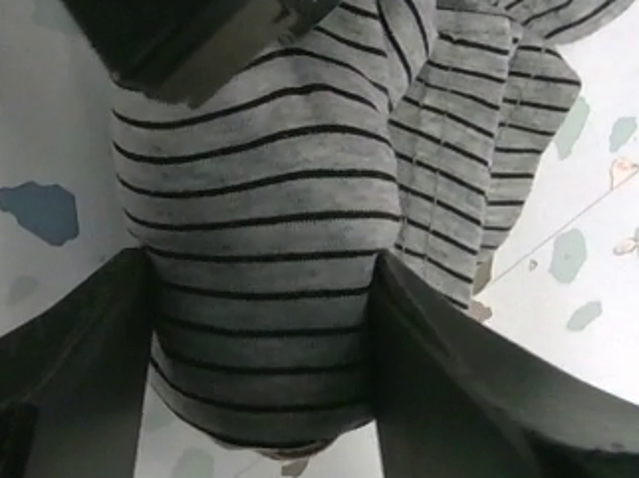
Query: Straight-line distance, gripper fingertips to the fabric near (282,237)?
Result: 24 millimeters
